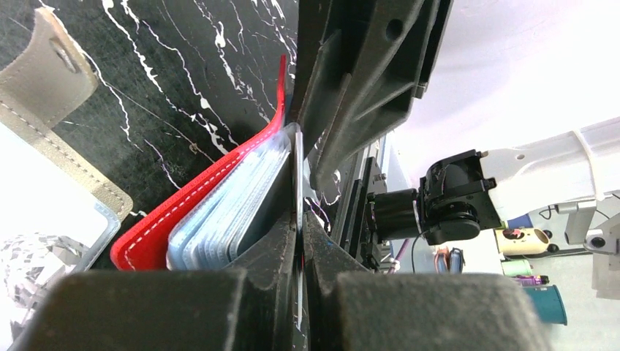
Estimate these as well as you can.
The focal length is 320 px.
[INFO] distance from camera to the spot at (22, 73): 10.4 centimeters.
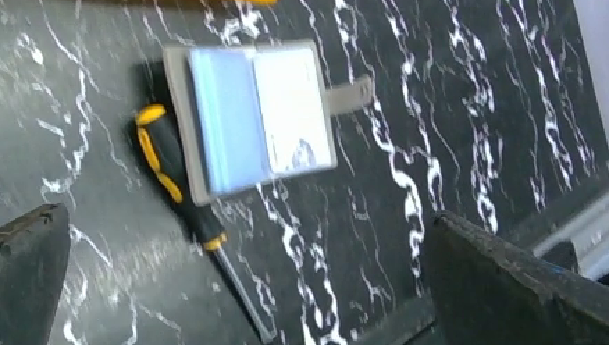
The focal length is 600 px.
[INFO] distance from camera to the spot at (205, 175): 39.0 centimeters.
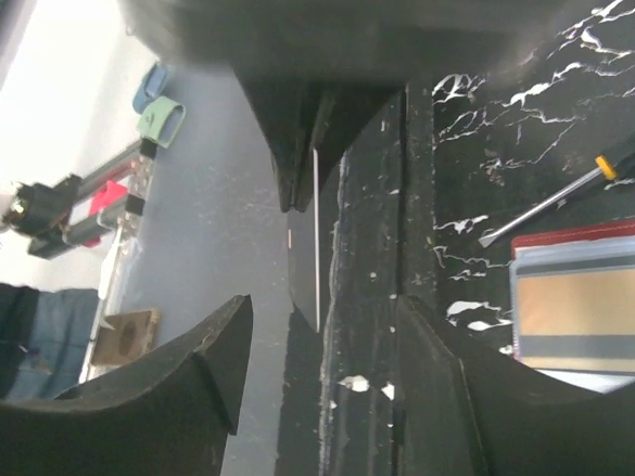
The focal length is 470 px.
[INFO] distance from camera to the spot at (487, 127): 36.9 centimeters.
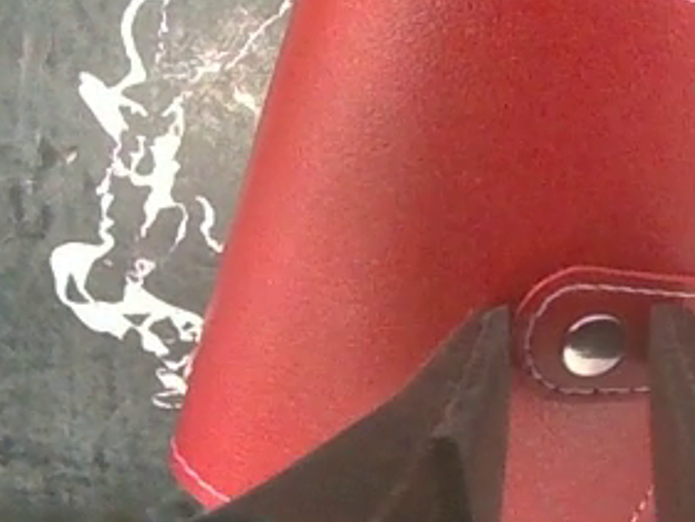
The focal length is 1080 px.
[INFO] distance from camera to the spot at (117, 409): 19.5 centimeters.
